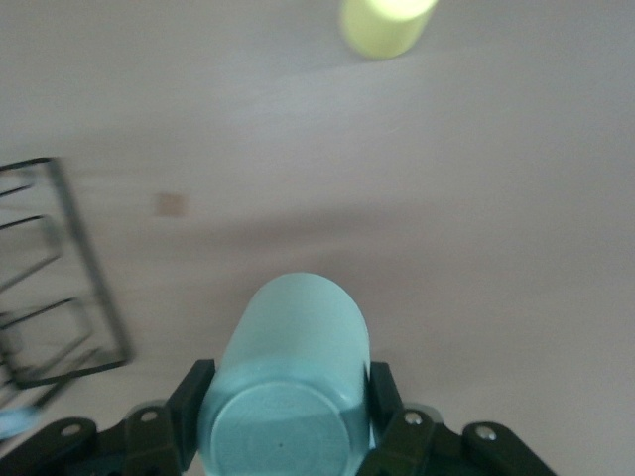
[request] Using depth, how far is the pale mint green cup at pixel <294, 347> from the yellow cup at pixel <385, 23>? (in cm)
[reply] 26.0cm.
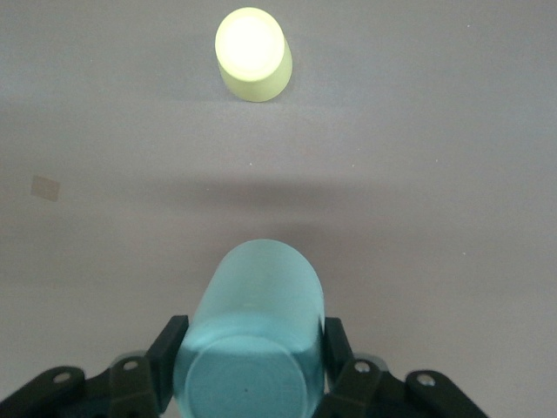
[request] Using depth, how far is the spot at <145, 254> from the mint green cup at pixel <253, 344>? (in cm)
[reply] 31.3cm.
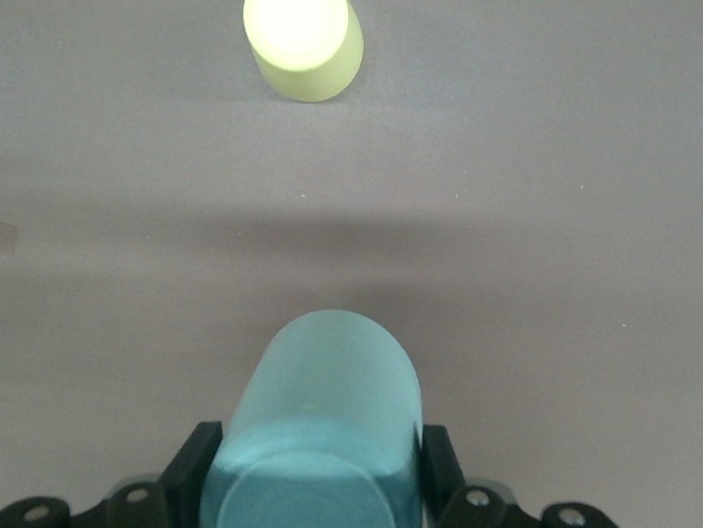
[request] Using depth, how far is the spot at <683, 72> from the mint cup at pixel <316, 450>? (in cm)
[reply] 37.9cm.
